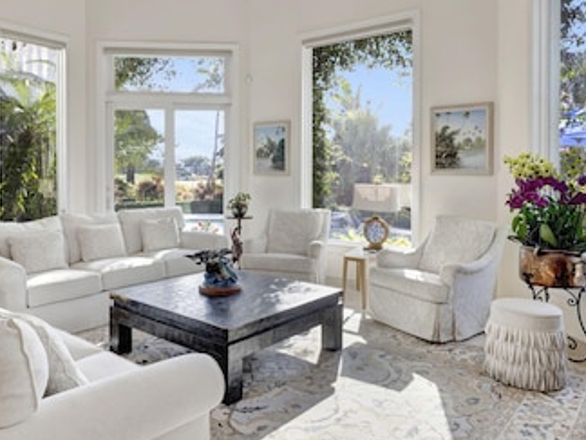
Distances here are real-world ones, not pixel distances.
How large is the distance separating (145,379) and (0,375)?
18.4 inches

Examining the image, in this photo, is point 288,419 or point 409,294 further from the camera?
point 409,294

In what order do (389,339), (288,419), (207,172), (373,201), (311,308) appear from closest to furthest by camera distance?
(288,419)
(311,308)
(389,339)
(373,201)
(207,172)

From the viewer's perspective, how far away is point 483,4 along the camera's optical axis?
4785 mm

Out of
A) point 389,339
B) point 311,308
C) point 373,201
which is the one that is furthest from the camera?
point 373,201

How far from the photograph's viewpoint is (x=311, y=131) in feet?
20.2

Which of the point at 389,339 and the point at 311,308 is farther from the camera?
the point at 389,339

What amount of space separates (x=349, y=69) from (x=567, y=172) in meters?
2.63

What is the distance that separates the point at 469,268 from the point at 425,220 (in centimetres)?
127

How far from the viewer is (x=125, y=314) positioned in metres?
3.50

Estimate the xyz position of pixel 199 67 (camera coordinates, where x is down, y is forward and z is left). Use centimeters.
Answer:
(-192, 644, 118)

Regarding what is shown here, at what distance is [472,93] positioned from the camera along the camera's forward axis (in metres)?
4.91

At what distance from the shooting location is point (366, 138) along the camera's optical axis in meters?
5.86

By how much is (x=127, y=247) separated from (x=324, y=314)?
2439 mm

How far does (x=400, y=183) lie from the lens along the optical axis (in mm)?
5589

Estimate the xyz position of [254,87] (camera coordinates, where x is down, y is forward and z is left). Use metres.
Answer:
(-1.64, 6.37, 0.49)

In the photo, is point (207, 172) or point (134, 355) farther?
point (207, 172)

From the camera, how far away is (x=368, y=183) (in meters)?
5.77

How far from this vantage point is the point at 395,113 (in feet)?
18.5

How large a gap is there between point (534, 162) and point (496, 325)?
1131 millimetres

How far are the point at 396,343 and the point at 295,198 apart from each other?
8.22 ft

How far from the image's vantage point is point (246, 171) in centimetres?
650

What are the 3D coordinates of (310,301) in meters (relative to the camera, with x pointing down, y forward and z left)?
(0.52, 3.49, -0.10)
